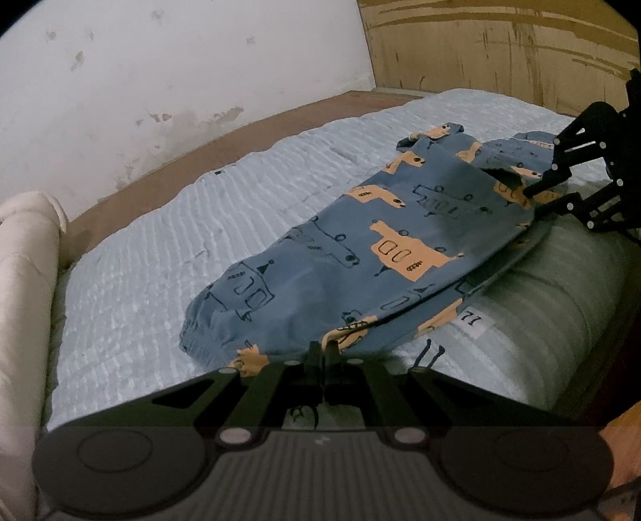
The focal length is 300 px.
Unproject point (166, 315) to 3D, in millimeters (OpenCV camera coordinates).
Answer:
(-170, 40, 290)

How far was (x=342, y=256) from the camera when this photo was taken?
25.3cm

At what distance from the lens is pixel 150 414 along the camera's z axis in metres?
0.061

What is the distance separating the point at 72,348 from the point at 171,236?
0.236 m

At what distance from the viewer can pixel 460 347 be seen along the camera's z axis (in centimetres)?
17.1

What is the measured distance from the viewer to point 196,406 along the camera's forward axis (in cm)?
7.0

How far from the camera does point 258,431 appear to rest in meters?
0.060

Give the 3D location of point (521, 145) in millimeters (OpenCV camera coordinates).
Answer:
(332, -224, 383)

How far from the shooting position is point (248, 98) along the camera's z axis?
3.864 feet

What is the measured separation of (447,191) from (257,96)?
4.126 feet

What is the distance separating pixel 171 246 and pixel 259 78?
115.6 centimetres

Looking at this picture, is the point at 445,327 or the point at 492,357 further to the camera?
the point at 445,327

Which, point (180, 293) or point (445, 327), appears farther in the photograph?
point (180, 293)

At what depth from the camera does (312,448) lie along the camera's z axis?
5.5cm

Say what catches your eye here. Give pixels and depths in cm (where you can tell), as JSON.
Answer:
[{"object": "cream padded cushion", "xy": [24, 289]}, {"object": "light blue ribbed cover", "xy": [180, 249], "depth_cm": 39.1}, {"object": "stained white wall", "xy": [180, 64], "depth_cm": 94.2}, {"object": "wooden board", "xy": [500, 48]}, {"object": "pants", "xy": [360, 249], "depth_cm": 25.6}]

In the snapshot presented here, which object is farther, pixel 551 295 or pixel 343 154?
pixel 343 154

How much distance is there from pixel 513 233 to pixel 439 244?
71mm

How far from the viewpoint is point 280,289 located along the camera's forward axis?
213 mm
